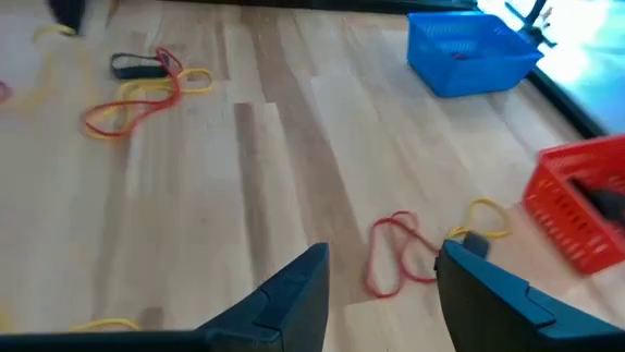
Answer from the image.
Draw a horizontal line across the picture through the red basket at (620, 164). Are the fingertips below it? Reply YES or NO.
YES
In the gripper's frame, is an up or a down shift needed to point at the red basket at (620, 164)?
Down
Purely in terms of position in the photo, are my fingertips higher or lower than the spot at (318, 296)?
Higher
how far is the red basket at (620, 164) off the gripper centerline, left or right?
Right by 274 millimeters
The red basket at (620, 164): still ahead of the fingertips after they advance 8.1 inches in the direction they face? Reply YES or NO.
YES
